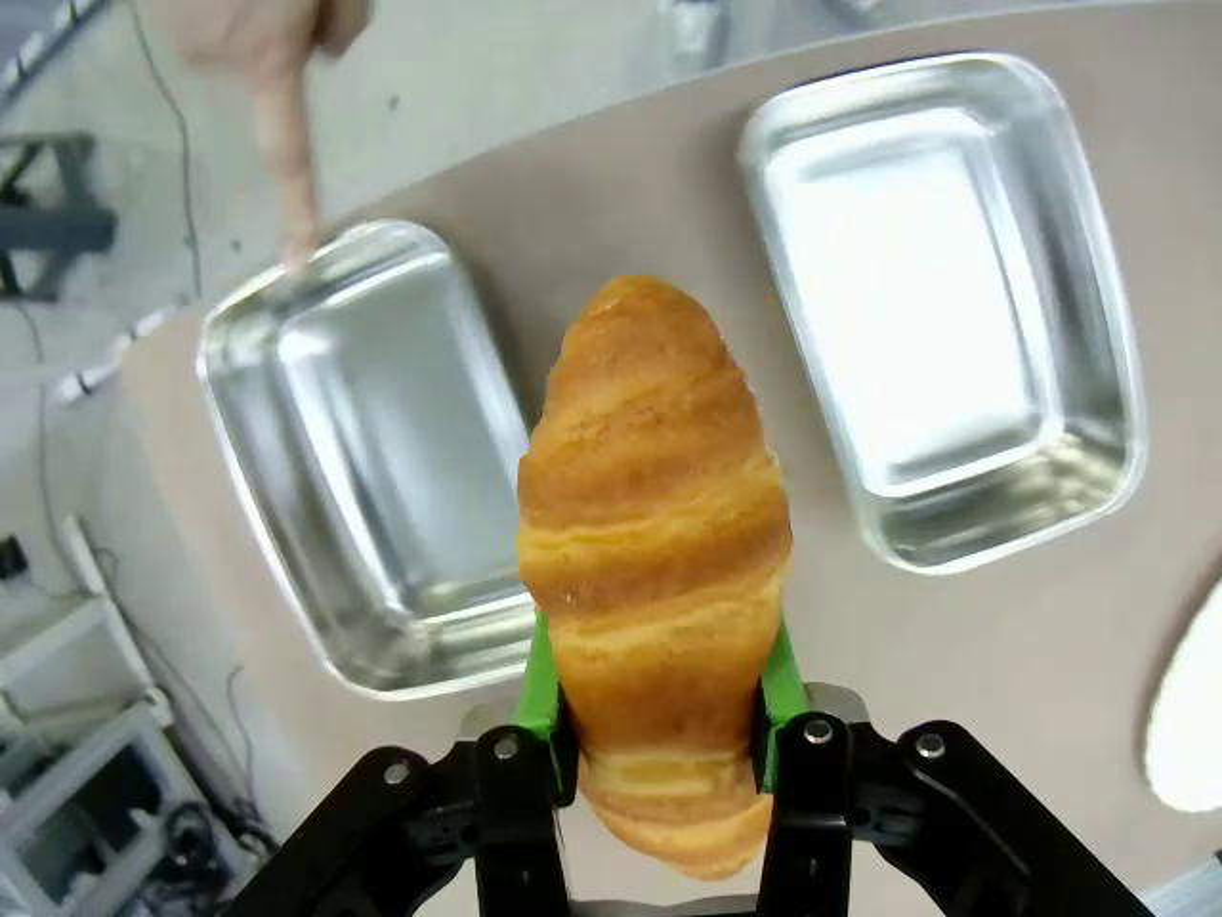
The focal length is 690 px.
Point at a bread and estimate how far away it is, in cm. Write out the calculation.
Pixel: (655, 539)
Edge pixels: (522, 577), (781, 577)
Size in the image = 781 − 522 = 259 px
Real size ≈ 4.6 cm
Depth = focal length × real size / size in the image = 690 × 4.6 / 259 = 12.3 cm
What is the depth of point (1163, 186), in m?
0.24
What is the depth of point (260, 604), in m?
0.35
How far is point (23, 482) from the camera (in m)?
1.39
